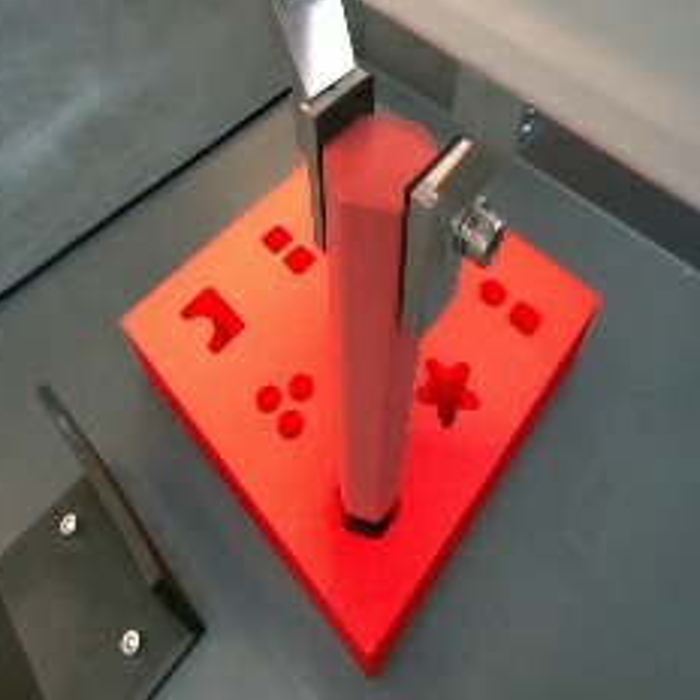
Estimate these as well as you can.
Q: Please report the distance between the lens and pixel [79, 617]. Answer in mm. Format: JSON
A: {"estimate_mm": 268}
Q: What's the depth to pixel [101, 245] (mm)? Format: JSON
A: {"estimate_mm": 421}
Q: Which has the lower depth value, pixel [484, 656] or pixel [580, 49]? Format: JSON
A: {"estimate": "pixel [580, 49]"}
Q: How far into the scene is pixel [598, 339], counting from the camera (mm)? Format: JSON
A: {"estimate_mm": 354}
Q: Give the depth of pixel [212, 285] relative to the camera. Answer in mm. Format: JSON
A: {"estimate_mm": 327}
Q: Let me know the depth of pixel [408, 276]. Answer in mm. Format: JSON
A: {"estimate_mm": 119}
